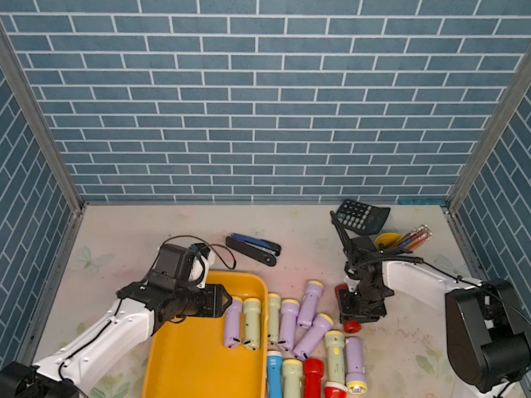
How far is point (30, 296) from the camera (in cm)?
103.3
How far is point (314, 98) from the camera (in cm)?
101.3
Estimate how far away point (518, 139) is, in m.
0.995
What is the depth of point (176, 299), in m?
0.667
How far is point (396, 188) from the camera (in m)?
1.245
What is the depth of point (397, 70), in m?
0.956
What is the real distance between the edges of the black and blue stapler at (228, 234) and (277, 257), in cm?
15.4
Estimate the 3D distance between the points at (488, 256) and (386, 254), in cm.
56.6
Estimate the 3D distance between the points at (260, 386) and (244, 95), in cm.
69.2
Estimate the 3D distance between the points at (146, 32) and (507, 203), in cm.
98.7
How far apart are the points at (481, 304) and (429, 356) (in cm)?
41.9
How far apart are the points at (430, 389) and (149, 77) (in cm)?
97.9
